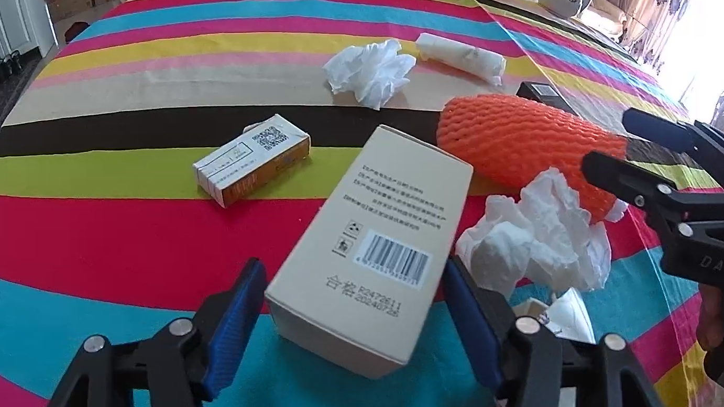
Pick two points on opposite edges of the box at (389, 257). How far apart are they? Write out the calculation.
True size ≈ 5.0 cm
Edges: (314, 219), (438, 282)
Apparent size = sqrt((438 - 314)^2 + (282 - 219)^2) = 139 px
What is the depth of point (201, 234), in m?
0.160
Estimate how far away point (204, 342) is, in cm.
7.1
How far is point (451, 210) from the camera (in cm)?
12.7
